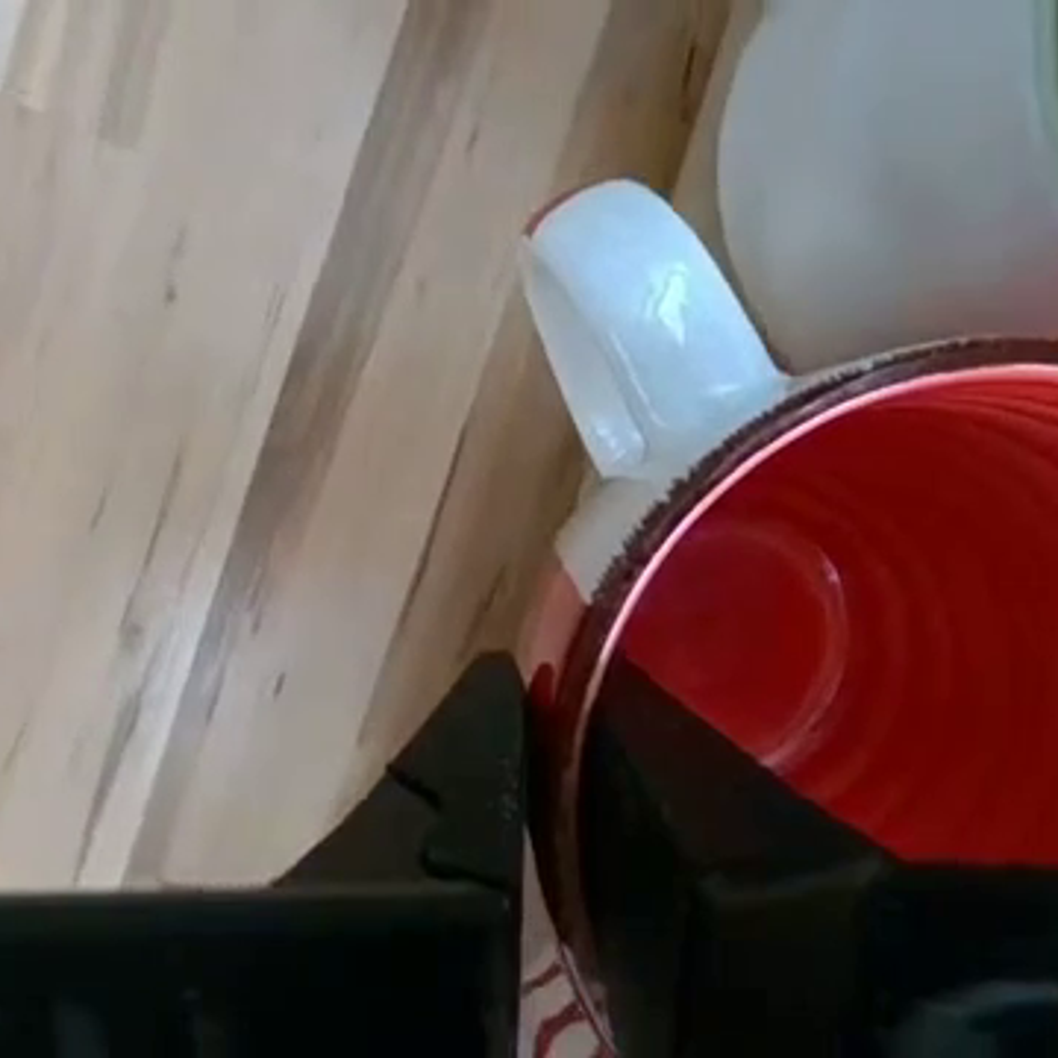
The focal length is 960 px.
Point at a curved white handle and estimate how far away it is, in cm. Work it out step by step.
Position in the image: (662, 365)
Edge pixels: (556, 375), (722, 276)
Size in the image = √((722 - 556)² + (375 - 276)²) = 193 px
Actual size ≈ 2.1 cm
Distance from the camera = focal length · actual size / size in the image = 960 · 2.1 / 193 = 10.4 cm
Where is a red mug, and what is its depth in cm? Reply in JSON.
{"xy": [983, 568], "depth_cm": 13.0}
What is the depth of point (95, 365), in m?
0.22
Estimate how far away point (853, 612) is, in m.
0.15
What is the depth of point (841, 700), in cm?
14.9
